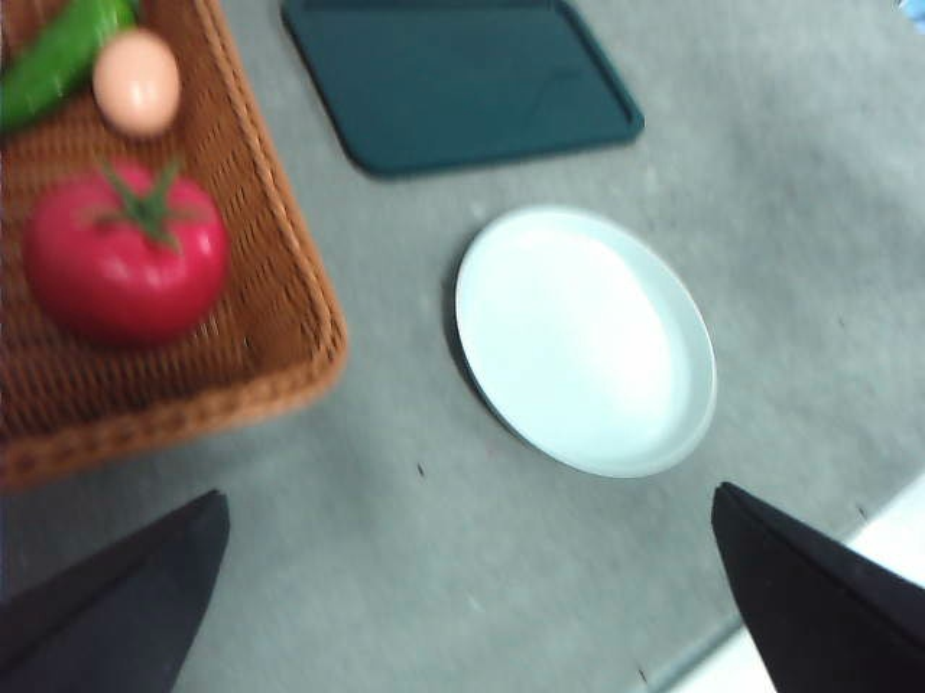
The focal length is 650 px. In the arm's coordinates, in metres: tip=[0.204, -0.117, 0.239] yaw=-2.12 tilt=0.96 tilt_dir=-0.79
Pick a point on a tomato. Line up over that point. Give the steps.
Tomato: pixel (125, 260)
Where the gripper would land: (324, 661)
Offset right in the picture ~ -0.107 m
Offset up in the picture ~ 0.133 m
Picture right, in the arm's axes = (cos(yaw), sin(yaw)) = (cos(-2.12), sin(-2.12)) = (-0.522, -0.853)
Picture up, in the arm's axes = (-sin(yaw), cos(yaw)) = (0.853, -0.522)
Move = offset right * picture right + offset up * picture up = -0.107 * (-0.522, -0.853) + 0.133 * (0.853, -0.522) = (0.169, 0.022) m
New position = tip + move = (0.204, -0.117) + (0.169, 0.022) = (0.373, -0.095) m
Length of the move = sqrt(0.169**2 + 0.022**2) = 0.170 m
Lined up already (within 0.02 m)? 0.170 >= 0.02, so no
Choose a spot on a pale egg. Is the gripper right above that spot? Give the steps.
Pale egg: pixel (138, 81)
Where the gripper would land: (324, 661)
Offset right in the picture ~ -0.135 m
Offset up in the picture ~ 0.262 m
Picture right, in the arm's axes = (cos(yaw), sin(yaw)) = (cos(-2.12), sin(-2.12)) = (-0.522, -0.853)
Picture up, in the arm's axes = (-sin(yaw), cos(yaw)) = (0.853, -0.522)
Move = offset right * picture right + offset up * picture up = -0.135 * (-0.522, -0.853) + 0.262 * (0.853, -0.522) = (0.294, -0.022) m
New position = tip + move = (0.204, -0.117) + (0.294, -0.022) = (0.498, -0.139) m
Length of the move = sqrt(0.294**2 + (-0.022)**2) = 0.295 m
Lined up (within 0.02 m)? 0.295 >= 0.02, so no
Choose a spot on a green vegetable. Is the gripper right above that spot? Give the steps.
Green vegetable: pixel (58, 59)
Where the gripper would land: (324, 661)
Offset right in the picture ~ -0.177 m
Offset up in the picture ~ 0.272 m
Picture right, in the arm's axes = (cos(yaw), sin(yaw)) = (cos(-2.12), sin(-2.12)) = (-0.522, -0.853)
Picture up, in the arm's axes = (-sin(yaw), cos(yaw)) = (0.853, -0.522)
Move = offset right * picture right + offset up * picture up = -0.177 * (-0.522, -0.853) + 0.272 * (0.853, -0.522) = (0.324, 0.009) m
New position = tip + move = (0.204, -0.117) + (0.324, 0.009) = (0.528, -0.108) m
Length of the move = sqrt(0.324**2 + 0.009**2) = 0.324 m
Lined up (within 0.02 m)? 0.324 >= 0.02, so no
